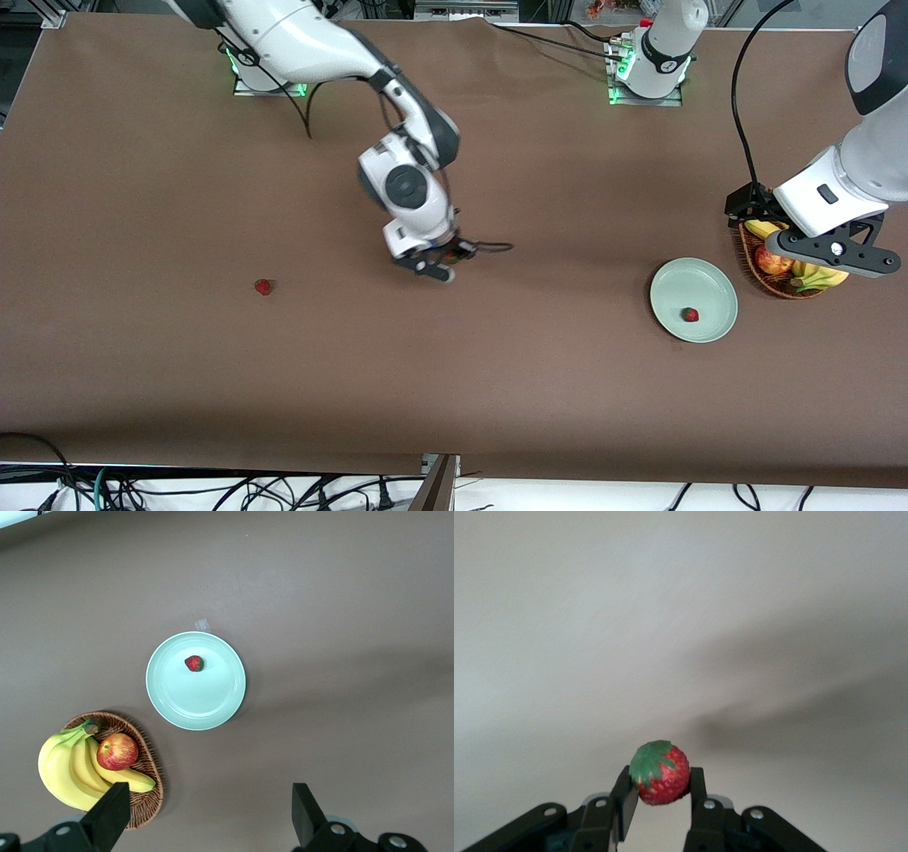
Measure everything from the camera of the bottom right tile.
(1) Looking at the picture, what's the actual width of the red strawberry located at (x=660, y=772)?
Solution: Around 29 millimeters, I'd say.
(2) How far does the red strawberry located at (x=660, y=772) lie from the point of view of this shot?
Solution: 134 millimeters or so.
